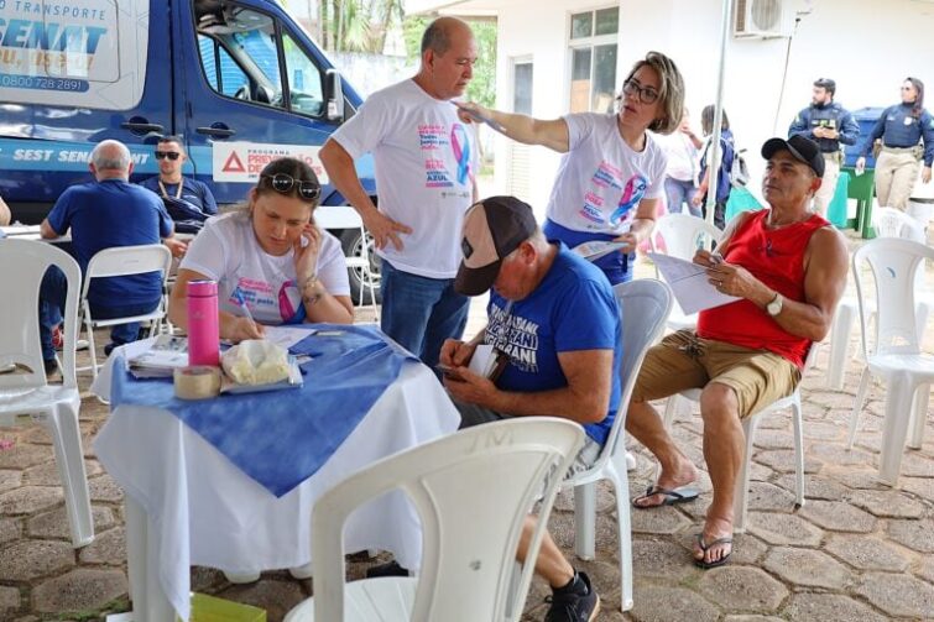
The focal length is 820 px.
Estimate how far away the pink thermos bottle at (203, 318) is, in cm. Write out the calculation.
Endpoints: (201, 280), (204, 365)
Real span ~ 17.5 cm
Apparent span = sqrt((204 - 201)**2 + (365 - 280)**2) = 85 px
Distance = focal length * real span / apparent span = 820 * 17.5 / 85 = 168.8 cm
